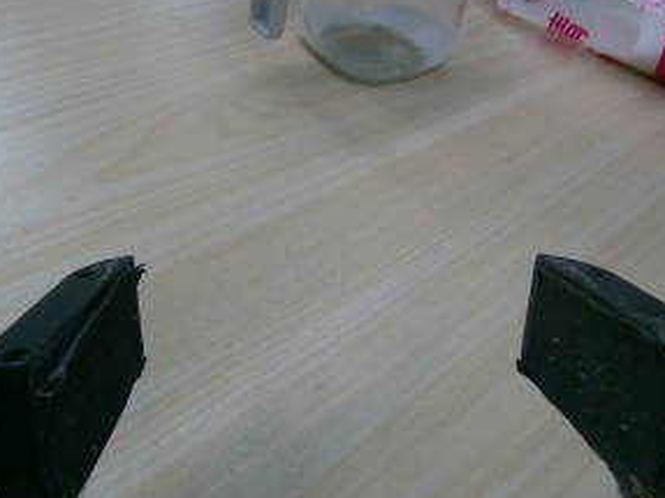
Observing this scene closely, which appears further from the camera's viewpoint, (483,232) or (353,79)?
(353,79)

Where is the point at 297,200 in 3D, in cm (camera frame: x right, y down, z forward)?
(-1.4, -1.9, 19.8)

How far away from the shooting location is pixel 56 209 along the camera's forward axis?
175 mm

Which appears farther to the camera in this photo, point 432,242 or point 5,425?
point 432,242

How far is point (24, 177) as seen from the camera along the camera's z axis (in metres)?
0.183

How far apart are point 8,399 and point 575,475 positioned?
14.3cm

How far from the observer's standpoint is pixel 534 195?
0.223m

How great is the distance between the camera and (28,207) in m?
0.173

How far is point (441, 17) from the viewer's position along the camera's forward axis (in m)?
0.254

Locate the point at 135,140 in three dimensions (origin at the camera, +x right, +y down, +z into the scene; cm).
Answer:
(-8.4, -4.6, 20.7)

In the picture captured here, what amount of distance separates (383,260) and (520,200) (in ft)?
0.244

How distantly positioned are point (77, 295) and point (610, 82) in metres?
0.322

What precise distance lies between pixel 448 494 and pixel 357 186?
119mm

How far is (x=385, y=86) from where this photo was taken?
264 millimetres

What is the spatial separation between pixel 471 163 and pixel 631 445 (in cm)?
17.1

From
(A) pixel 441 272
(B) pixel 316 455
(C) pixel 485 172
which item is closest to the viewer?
(B) pixel 316 455

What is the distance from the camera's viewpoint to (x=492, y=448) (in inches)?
5.69

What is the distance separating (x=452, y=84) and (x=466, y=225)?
0.108m

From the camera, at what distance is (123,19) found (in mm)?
273

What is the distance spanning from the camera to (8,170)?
0.604 feet

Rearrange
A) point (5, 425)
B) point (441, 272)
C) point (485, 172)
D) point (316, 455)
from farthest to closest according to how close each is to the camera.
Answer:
point (485, 172) → point (441, 272) → point (316, 455) → point (5, 425)

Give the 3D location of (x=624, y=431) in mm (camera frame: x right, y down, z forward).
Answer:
(42, 26, 76)

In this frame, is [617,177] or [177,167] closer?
[177,167]
